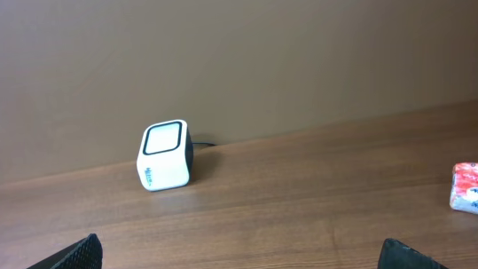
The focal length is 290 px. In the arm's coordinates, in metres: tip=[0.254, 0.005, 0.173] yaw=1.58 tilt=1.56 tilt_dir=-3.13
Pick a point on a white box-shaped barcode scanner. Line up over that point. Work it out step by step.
White box-shaped barcode scanner: pixel (166, 154)
Going straight down, the gripper lands: below the picture
Error right in the picture ≈ -0.163 m
Error up in the picture ≈ 0.382 m
Picture right, in the arm's axes = (cos(yaw), sin(yaw)) = (cos(1.58), sin(1.58)) = (-0.009, 1.000)
Picture up, in the arm's axes = (-sin(yaw), cos(yaw)) = (-1.000, -0.009)
Move = error right * picture right + error up * picture up = -0.163 * (-0.009, 1.000) + 0.382 * (-1.000, -0.009) = (-0.381, -0.166) m
New position = tip + move = (0.254, 0.005) + (-0.381, -0.166) = (-0.127, -0.161) m
Length of the move = sqrt((-0.381)^2 + (-0.166)^2) = 0.416 m
Lined up before the move (within 0.02 m)? 0.416 >= 0.02, so no
